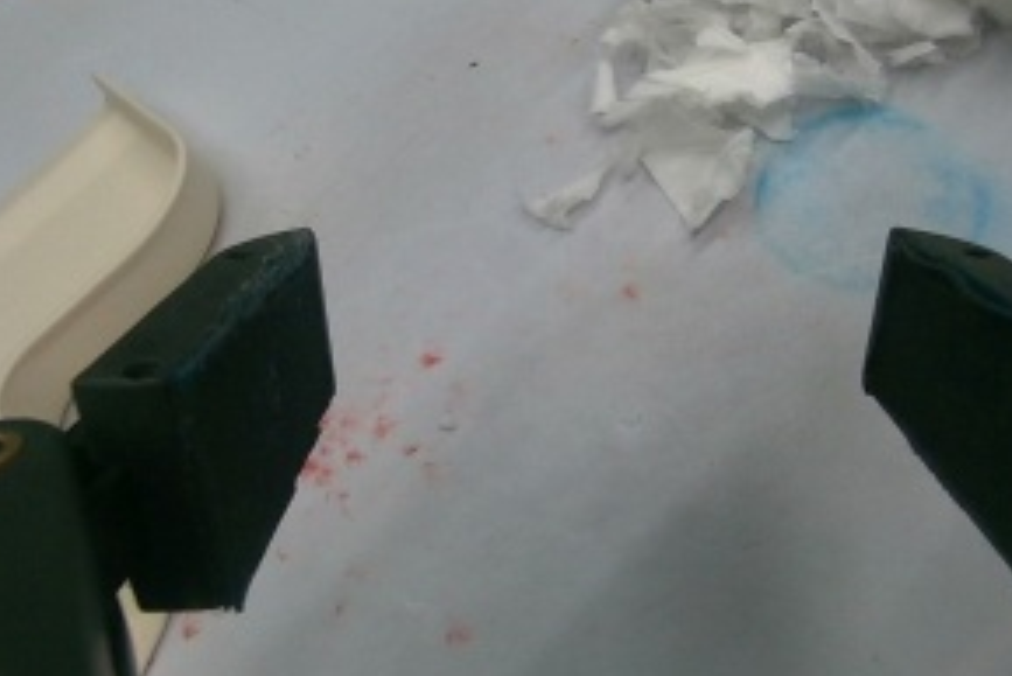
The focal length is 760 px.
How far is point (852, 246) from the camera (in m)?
0.152
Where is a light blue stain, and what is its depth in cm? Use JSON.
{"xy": [873, 176], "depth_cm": 15.9}
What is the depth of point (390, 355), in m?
0.170
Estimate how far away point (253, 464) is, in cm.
8.3
